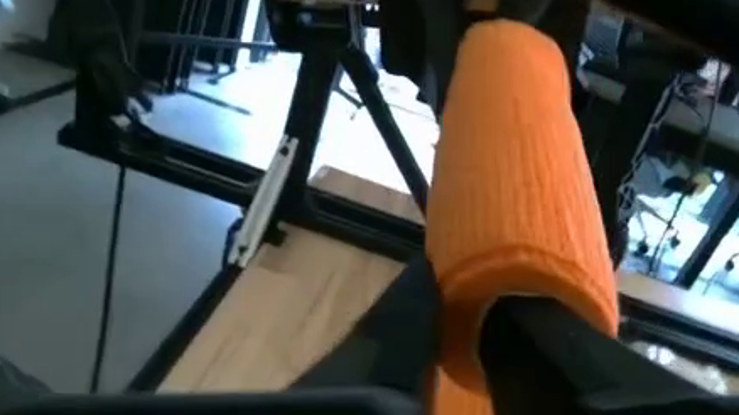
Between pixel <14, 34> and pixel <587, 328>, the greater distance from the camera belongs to pixel <14, 34>.
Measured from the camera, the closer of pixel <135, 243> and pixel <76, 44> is pixel <76, 44>.
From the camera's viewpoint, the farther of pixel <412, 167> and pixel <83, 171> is pixel <83, 171>.
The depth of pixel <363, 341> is 7 cm.
